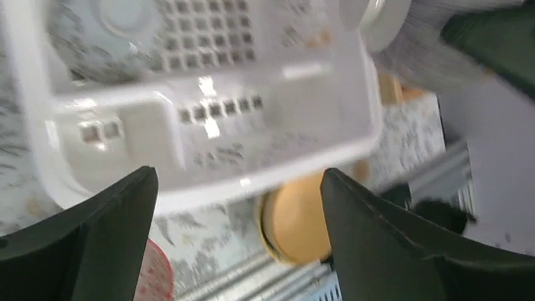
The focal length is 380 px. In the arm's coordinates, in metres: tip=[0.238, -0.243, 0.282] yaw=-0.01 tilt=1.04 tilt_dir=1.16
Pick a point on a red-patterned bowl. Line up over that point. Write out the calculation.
Red-patterned bowl: at (154, 289)
Going straight down, the gripper lands at: (88, 153)
Error right in the picture ~ 0.047 m
Error up in the picture ~ -0.124 m
Picture right, in the arm's axes = (cos(yaw), sin(yaw)) = (cos(-0.01), sin(-0.01)) = (1.000, -0.010)
Picture up, in the arm's axes = (-sin(yaw), cos(yaw)) = (0.010, 1.000)
Move = error right * picture right + error up * picture up = 0.047 * (1.000, -0.010) + (-0.124) * (0.010, 1.000) = (0.046, -0.124) m
New position = tip + move = (0.238, -0.243) + (0.046, -0.124) = (0.284, -0.367) m
Distance to move = sqrt(0.046**2 + (-0.124)**2) = 0.132 m
Already lined up (within 0.02 m)? 0.132 >= 0.02, so no
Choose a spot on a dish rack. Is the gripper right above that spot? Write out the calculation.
Dish rack: at (259, 96)
Going straight down, the gripper lands at: (88, 153)
Error right in the picture ~ 0.198 m
Error up in the picture ~ 0.070 m
Picture right, in the arm's axes = (cos(yaw), sin(yaw)) = (cos(-0.01), sin(-0.01)) = (1.000, -0.010)
Picture up, in the arm's axes = (-sin(yaw), cos(yaw)) = (0.010, 1.000)
Move = error right * picture right + error up * picture up = 0.198 * (1.000, -0.010) + 0.070 * (0.010, 1.000) = (0.199, 0.068) m
New position = tip + move = (0.238, -0.243) + (0.199, 0.068) = (0.437, -0.175) m
Distance to move = sqrt(0.199**2 + 0.068**2) = 0.210 m
Lined up (within 0.02 m)? 0.210 >= 0.02, so no
